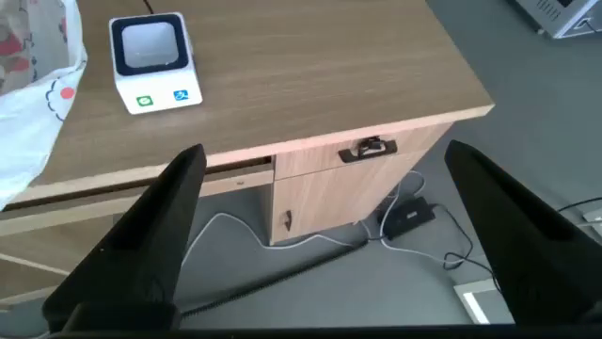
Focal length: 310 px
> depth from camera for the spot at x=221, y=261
The spot at x=221, y=261 appears at a camera distance of 1009 millimetres.
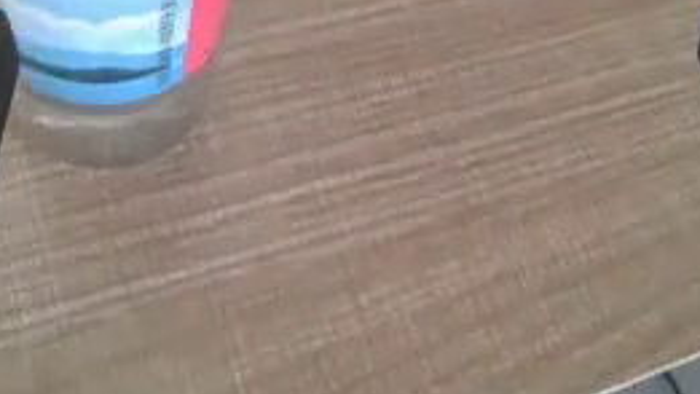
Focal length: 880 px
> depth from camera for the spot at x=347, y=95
The spot at x=347, y=95 appears at a camera distance of 238 millimetres.
